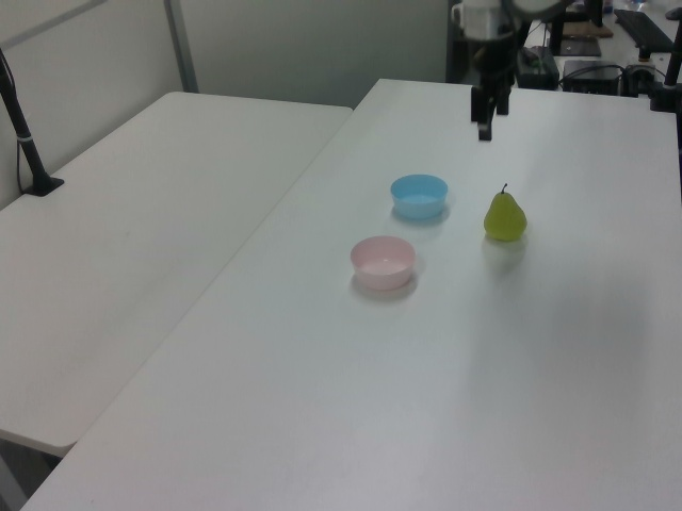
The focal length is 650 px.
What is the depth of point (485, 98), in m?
1.026
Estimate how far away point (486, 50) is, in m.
1.012
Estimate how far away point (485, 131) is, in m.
1.078
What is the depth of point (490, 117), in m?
1.059
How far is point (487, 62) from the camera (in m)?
1.022
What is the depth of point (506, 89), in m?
1.118
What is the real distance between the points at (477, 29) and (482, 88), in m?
0.090
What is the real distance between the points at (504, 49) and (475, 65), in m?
0.052
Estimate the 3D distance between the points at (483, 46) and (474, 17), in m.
0.049
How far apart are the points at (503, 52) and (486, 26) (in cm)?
5.4
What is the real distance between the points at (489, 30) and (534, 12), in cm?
12.8
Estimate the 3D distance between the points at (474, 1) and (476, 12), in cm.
1.6
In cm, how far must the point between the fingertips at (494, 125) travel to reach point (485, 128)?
6.1
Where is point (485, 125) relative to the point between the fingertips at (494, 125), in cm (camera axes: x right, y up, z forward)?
-2.9, -1.1, -5.6
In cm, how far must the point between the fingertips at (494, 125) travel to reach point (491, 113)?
7.0
